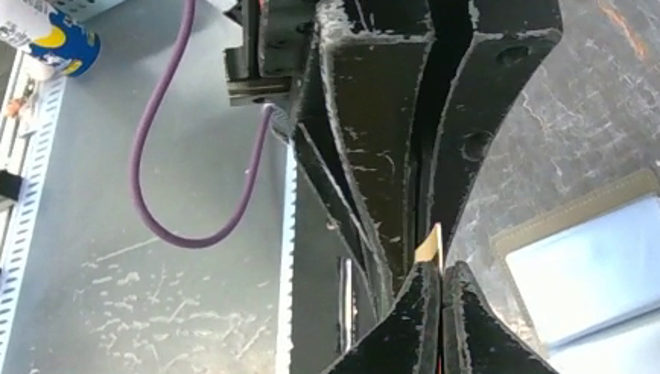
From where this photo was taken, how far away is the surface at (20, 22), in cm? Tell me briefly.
The z-distance from the camera to the surface at (20, 22) is 75.6 cm.

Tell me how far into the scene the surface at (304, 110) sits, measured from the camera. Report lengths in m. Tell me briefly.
Seen from the camera, the surface at (304, 110) lies at a depth of 0.190 m.

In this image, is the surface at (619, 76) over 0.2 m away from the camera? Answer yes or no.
yes

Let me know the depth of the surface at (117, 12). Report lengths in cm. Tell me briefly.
In this image, the depth of the surface at (117, 12) is roughly 83.3 cm.

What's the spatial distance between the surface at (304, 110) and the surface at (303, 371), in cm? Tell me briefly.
Taking depth into account, the surface at (304, 110) and the surface at (303, 371) are 32.8 cm apart.

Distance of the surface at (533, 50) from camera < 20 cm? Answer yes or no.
yes

